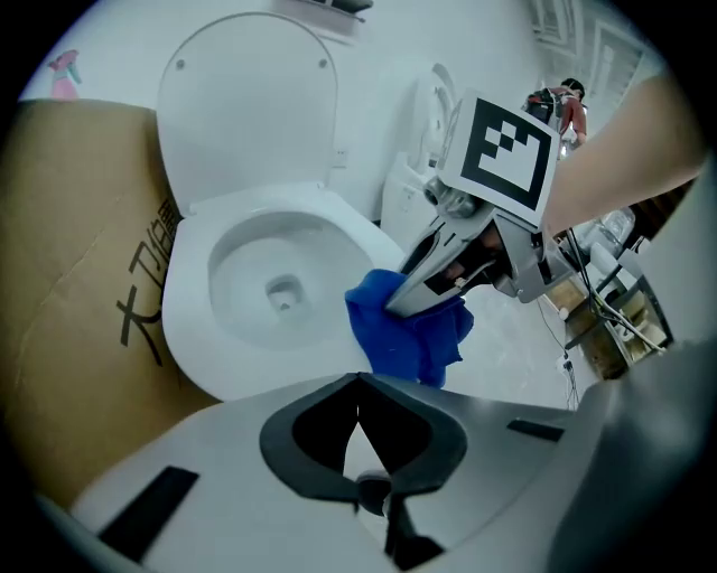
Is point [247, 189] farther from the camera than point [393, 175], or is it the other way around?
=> point [393, 175]
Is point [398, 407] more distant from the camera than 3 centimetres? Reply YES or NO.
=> YES
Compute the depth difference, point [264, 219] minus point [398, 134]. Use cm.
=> roughly -33.3 centimetres
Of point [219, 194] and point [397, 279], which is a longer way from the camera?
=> point [219, 194]
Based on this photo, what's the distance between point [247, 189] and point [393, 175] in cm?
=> roughly 69.4 centimetres
